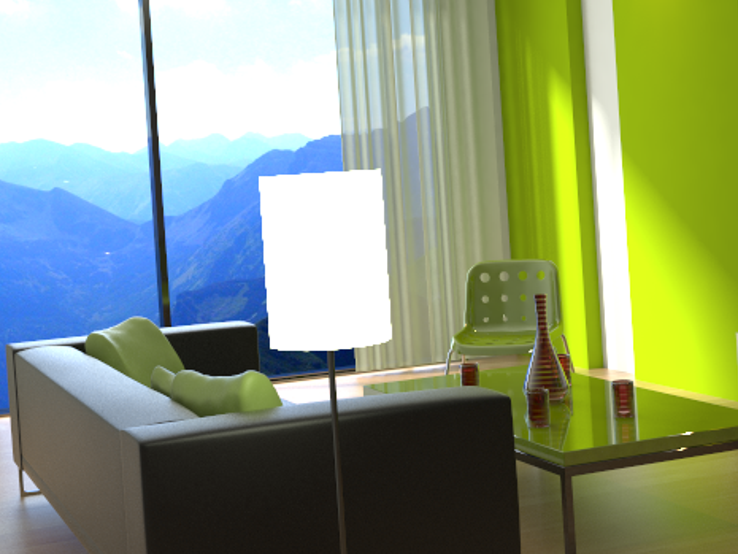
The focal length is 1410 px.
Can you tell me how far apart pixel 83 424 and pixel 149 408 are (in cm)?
37

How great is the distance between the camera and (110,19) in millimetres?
14088

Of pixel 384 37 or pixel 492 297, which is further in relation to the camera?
pixel 384 37

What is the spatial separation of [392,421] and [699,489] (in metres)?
1.96

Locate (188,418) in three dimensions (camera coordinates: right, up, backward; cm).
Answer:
(-48, -37, -374)

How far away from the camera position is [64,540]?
5045mm

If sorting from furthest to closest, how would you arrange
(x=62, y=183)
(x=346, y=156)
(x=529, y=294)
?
(x=62, y=183) → (x=346, y=156) → (x=529, y=294)

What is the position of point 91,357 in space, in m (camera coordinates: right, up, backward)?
(-1.01, -0.29, -5.16)

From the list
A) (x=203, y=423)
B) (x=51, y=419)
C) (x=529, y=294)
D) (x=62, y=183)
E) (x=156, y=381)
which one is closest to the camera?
(x=203, y=423)

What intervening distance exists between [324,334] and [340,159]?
37.2 feet

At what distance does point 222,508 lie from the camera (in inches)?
137

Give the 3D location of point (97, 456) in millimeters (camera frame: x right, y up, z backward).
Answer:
(-763, -502, -3991)

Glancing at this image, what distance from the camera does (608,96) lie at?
7876 millimetres

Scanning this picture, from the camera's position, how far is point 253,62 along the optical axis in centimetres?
1437

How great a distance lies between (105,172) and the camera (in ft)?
46.5

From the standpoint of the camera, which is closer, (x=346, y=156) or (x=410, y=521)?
(x=410, y=521)

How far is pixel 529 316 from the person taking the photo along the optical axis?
676 cm

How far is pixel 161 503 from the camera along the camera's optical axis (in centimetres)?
343

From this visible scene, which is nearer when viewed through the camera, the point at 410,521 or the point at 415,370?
the point at 410,521

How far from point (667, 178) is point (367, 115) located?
1989mm

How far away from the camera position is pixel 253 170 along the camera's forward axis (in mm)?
14448

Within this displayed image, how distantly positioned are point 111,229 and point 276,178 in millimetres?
11303

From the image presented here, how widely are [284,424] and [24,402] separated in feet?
7.02
